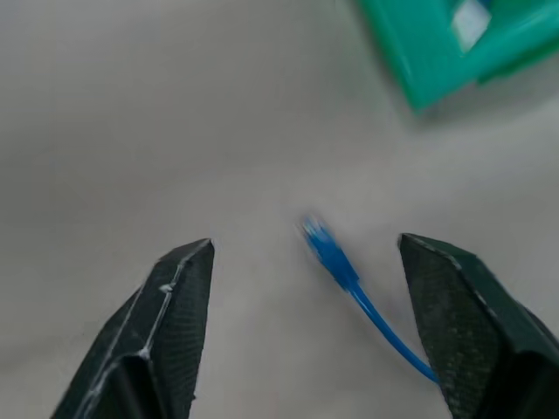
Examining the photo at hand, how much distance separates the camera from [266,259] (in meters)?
0.155

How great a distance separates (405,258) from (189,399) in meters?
0.067

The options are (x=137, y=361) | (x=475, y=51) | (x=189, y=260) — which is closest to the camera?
(x=137, y=361)

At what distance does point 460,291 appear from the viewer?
0.230 feet

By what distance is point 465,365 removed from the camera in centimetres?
6.8

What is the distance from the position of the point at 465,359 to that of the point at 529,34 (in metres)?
0.125

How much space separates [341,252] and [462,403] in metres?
0.094

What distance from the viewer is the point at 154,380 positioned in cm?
6.0

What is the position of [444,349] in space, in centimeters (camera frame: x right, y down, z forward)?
(3.8, 3.1, 7.6)

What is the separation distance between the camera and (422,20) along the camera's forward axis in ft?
0.481

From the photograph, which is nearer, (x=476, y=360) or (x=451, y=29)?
(x=476, y=360)

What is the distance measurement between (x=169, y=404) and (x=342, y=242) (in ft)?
0.373

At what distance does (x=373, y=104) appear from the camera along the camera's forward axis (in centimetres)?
17.7

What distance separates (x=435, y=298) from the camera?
3.17 inches

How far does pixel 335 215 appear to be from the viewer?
0.167m

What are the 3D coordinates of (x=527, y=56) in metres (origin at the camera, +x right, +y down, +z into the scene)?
(0.100, -0.061, 0.135)

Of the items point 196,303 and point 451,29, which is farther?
point 451,29

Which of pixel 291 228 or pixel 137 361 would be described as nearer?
pixel 137 361

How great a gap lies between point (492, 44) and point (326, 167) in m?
0.082

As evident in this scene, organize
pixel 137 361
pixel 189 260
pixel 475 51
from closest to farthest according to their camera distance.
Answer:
pixel 137 361, pixel 189 260, pixel 475 51

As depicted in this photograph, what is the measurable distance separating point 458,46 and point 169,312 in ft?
0.485

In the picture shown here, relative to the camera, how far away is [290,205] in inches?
6.44

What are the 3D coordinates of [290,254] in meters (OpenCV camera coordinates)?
(0.007, 0.021, 0.158)
